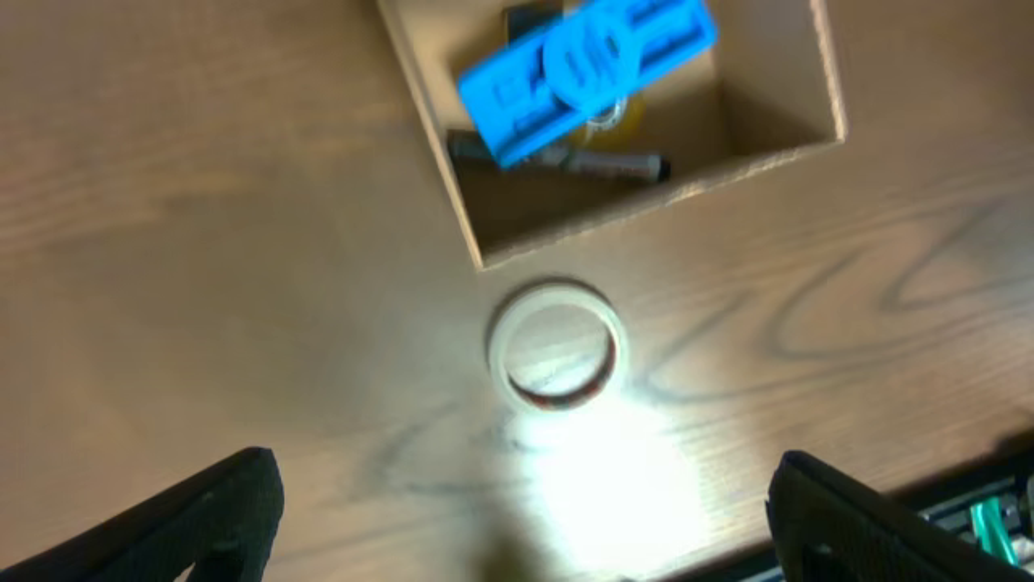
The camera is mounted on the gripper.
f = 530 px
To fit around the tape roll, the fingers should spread 0.096 m.
